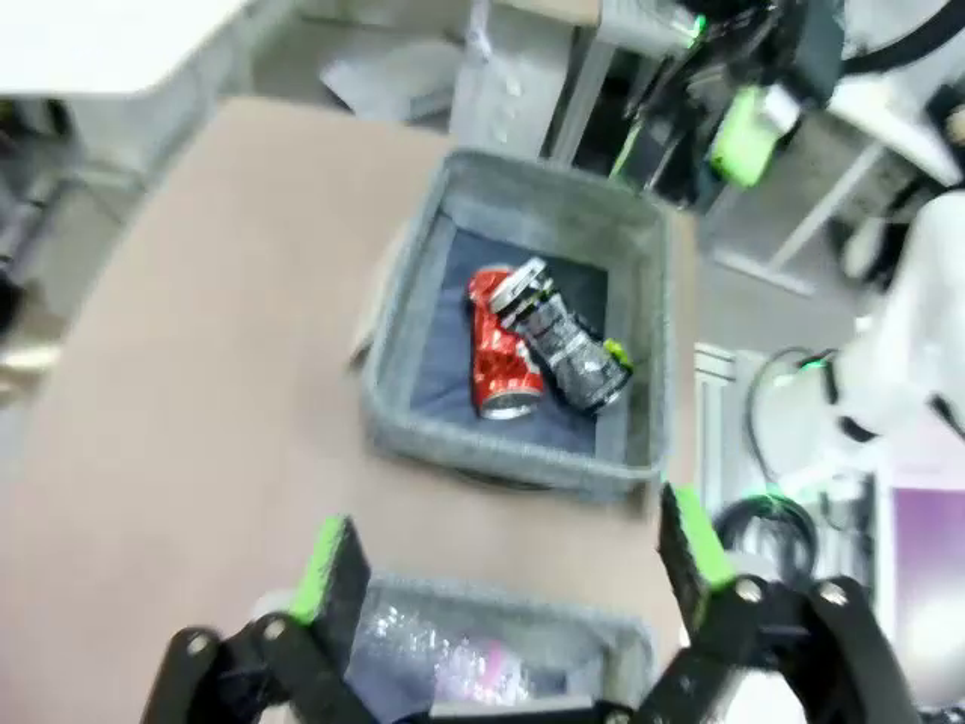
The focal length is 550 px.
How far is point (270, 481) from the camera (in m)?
0.394
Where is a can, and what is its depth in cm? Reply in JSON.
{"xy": [507, 380], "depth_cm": 42.4}
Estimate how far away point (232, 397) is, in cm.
41.7
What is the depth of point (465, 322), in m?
0.479
